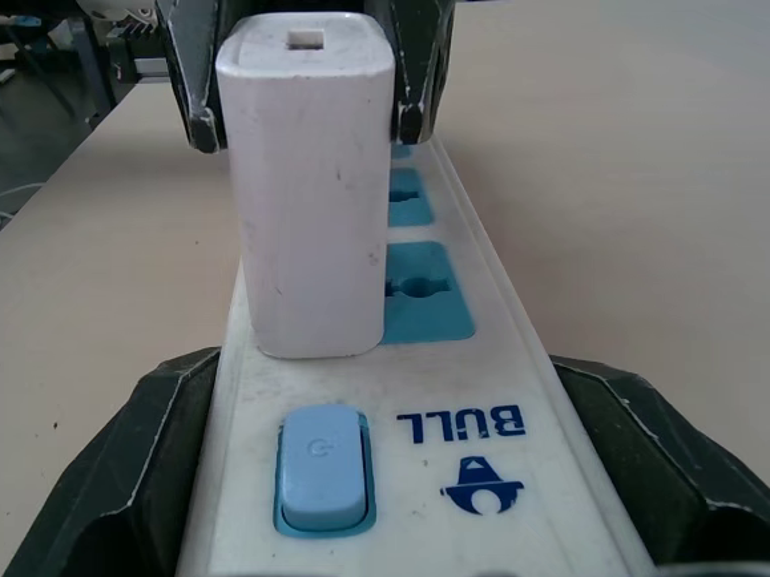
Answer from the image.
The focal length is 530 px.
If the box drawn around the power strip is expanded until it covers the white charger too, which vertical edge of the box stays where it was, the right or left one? right
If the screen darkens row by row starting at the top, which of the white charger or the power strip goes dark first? the white charger
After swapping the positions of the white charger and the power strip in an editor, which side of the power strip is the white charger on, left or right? right
